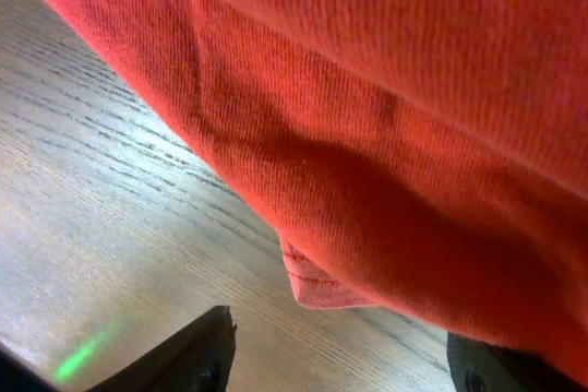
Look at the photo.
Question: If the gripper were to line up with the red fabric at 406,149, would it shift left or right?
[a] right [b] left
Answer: [a] right

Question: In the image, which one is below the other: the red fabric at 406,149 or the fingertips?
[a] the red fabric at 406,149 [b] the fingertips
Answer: [b] the fingertips

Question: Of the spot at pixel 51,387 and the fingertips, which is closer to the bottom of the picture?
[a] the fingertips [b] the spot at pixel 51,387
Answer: [b] the spot at pixel 51,387

